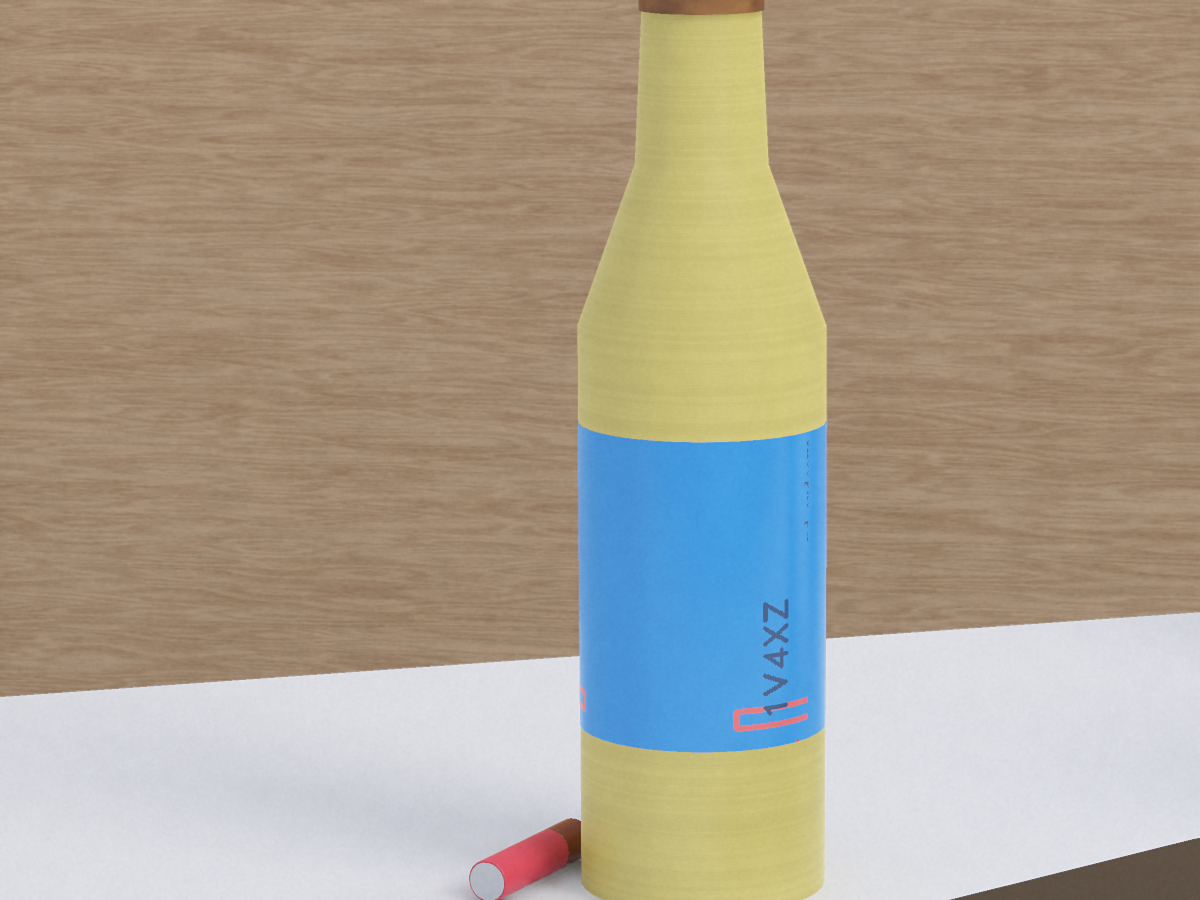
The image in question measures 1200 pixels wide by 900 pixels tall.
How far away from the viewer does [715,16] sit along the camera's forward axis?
1034 millimetres

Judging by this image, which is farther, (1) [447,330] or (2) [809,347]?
(1) [447,330]

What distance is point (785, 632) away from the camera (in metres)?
1.052

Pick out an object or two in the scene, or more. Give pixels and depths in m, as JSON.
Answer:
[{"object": "battery", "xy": [527, 861], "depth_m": 1.075}]

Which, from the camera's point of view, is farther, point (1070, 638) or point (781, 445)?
point (1070, 638)

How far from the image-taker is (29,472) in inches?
165.73

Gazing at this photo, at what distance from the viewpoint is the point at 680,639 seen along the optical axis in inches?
41.16

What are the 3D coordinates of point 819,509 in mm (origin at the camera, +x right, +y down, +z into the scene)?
(53, 14, 1059)

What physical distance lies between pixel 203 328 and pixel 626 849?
3119 millimetres

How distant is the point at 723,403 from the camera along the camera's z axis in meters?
1.035

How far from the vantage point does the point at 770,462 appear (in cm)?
104.2

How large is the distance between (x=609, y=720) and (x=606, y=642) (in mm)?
19

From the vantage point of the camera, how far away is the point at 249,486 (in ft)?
13.680

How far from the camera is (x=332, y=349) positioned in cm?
413.0

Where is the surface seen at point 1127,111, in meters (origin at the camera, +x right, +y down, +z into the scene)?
(0.472, -0.303, 3.947)

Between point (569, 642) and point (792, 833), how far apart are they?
307.6cm

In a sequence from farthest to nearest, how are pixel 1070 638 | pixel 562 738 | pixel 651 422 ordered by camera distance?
pixel 1070 638
pixel 562 738
pixel 651 422

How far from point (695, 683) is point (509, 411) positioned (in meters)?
3.064
